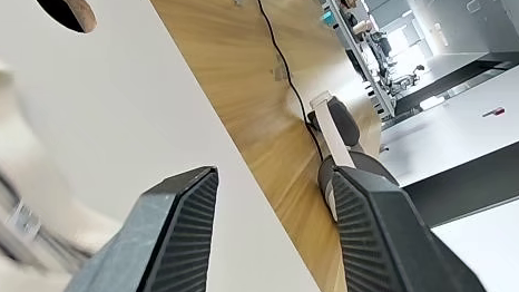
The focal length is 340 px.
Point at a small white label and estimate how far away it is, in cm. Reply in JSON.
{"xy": [22, 221], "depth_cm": 17.3}
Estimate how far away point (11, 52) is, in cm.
20.7
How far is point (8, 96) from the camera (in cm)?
18.7
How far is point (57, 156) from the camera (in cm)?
20.4
